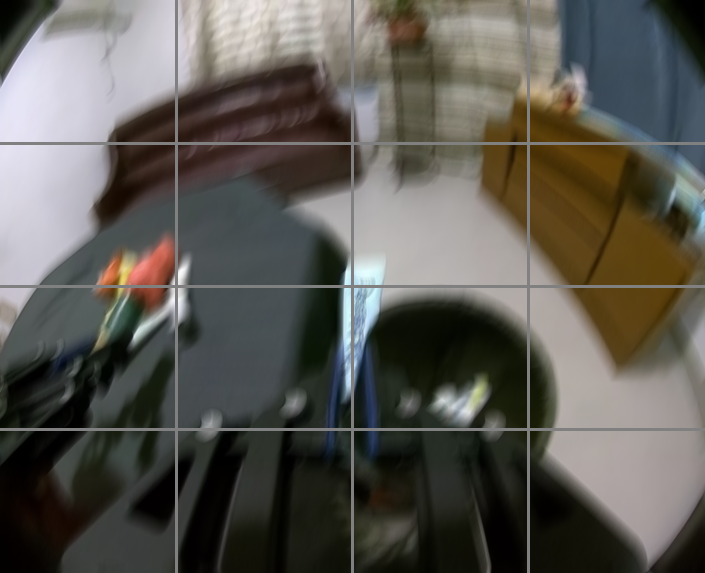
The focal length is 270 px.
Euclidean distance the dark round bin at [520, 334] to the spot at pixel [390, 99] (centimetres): 203
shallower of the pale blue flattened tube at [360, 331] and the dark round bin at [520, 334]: pale blue flattened tube
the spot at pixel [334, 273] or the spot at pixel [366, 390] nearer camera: spot at pixel [366, 390]
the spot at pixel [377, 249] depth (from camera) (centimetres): 122
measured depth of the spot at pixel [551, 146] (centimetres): 72
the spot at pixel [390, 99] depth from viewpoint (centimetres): 168
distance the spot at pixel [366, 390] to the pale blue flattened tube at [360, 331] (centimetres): 3
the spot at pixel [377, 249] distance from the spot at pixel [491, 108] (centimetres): 128
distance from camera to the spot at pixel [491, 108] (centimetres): 132
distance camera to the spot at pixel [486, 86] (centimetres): 123
